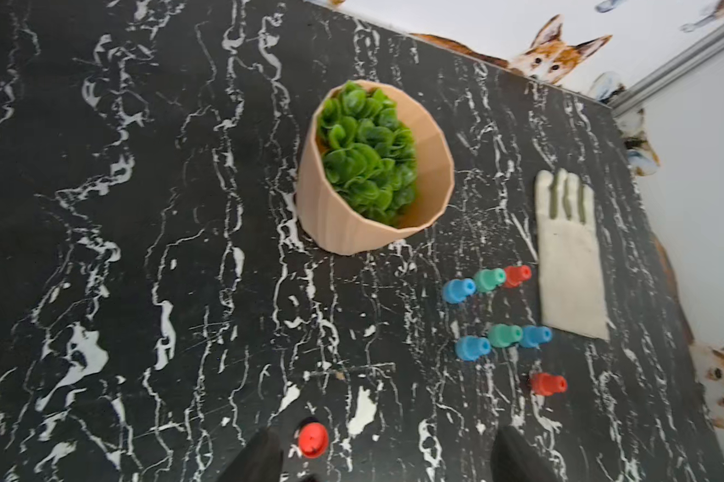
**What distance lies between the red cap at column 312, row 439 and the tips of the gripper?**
It's 27.1 centimetres.

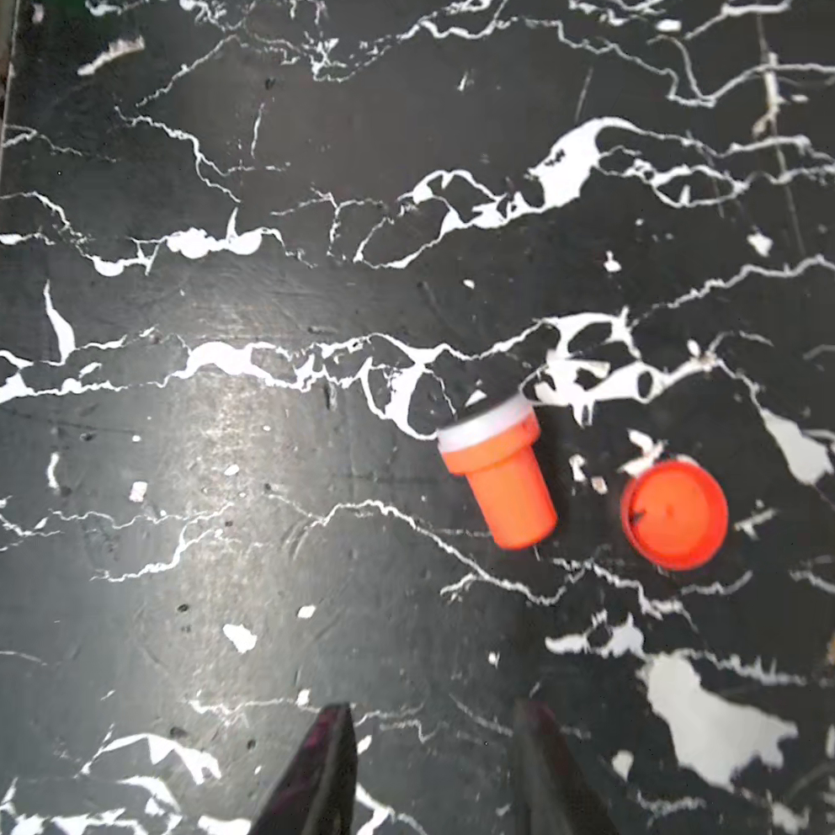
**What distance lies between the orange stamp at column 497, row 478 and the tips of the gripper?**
It's 5.8 centimetres.

